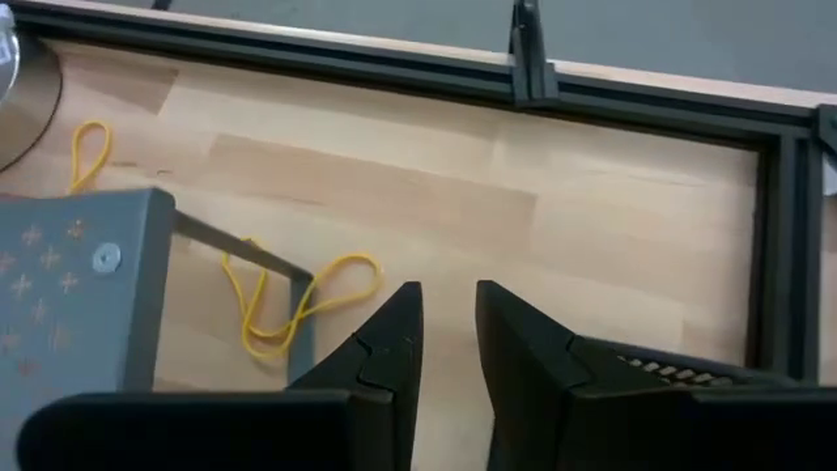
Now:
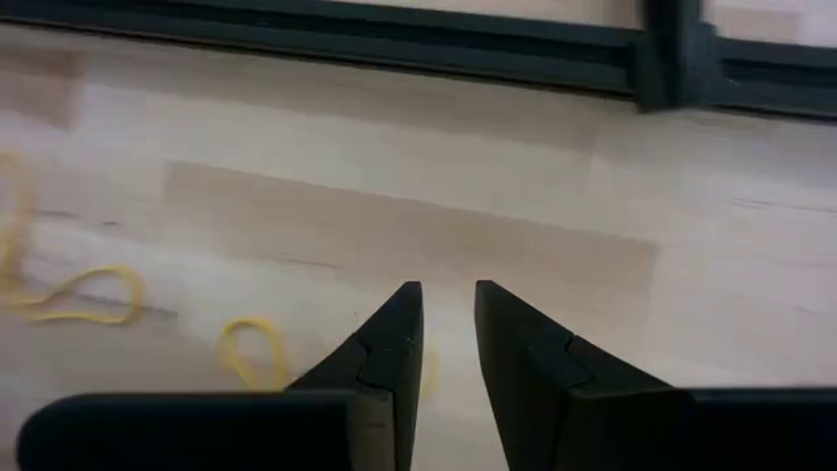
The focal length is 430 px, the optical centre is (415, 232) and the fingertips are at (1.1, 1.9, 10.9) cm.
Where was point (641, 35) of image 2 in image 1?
[516, 69]
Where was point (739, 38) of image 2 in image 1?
[567, 73]
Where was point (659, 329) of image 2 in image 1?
[542, 251]
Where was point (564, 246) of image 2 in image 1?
[477, 194]
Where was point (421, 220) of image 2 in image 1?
[386, 176]
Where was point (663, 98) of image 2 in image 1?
[527, 98]
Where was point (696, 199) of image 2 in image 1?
[559, 167]
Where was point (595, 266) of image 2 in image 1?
[498, 208]
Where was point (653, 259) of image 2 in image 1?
[534, 205]
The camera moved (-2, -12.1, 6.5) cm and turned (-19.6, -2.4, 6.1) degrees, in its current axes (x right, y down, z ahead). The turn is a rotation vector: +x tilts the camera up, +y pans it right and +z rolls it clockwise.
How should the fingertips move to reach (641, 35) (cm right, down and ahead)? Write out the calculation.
In image 1: (516, 69)
Lens distortion: small
Corrected for the turn = (516, 69) rotated by (19.6, 2.4, -6.1) degrees = (530, -152)
Parallax in y = -152 - 35 = -187 px
Pixels from centre = -152 - 232 = -384 px
Depth = (focal length · move down - pixels from centre · move ahead) / parallax = (430 · (-12.1) - (-384) · 6.5) / (-187) = (-5203 - (-2496)) / (-187) = -2707 / (-187) = 14.5 cm
Right of the camera ≈ 7.8 cm
Down from the camera ≈ -6.7 cm
From the fingertips = (right, down, depth) - fingertips = (7.8, -6.7, 14.5) - (1.1, 1.9, 10.9) = (6.7, -8.6, 3.6) cm
Between the fingers? no
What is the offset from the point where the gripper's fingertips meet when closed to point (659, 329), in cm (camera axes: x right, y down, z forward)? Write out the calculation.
In image 1: (542, 251)
Lens distortion: small
Corrected for the turn = (542, 251) rotated by (19.6, 2.4, -6.1) degrees = (562, 83)
Parallax in y = 83 - 329 = -246 px
Pixels from centre = 83 - 232 = -149 px
Depth = (focal length · move down - pixels from centre · move ahead) / parallax = (430 · (-12.1) - (-149) · 6.5) / (-246) = (-5203 - (-968.5)) / (-246) = -4234.5 / (-246) = 17.2 cm
Right of the camera = (x - centre x) · depth / focal length = (659 - 415) · 17.2 / 430 = 9.8 cm
Down from the camera = (y - centre y) · depth / focal length = (329 - 232) · 17.2 / 430 = 3.9 cm
From the fingertips = (right, down, depth) - fingertips = (9.8, 3.9, 17.2) - (1.1, 1.9, 10.9) = (8.7, 2.0, 6.3) cm
Between the fingers? no
